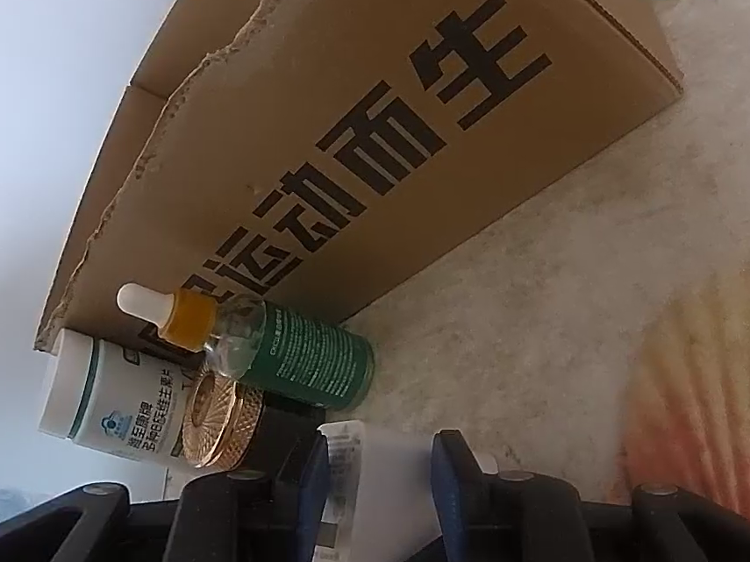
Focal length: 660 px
[request] If the dropper bottle stays put, which way does the cardboard box at (417, 22) go to reach it, right or left?
[reply] Left.
[request] To get to the cardboard box at (417, 22), which way along the depth axis does the dropper bottle move, closer to the camera or farther from it?
[reply] Closer.
[request] Would the gripper, opening to 2 inches, be too small for the dropper bottle?
[reply] No.
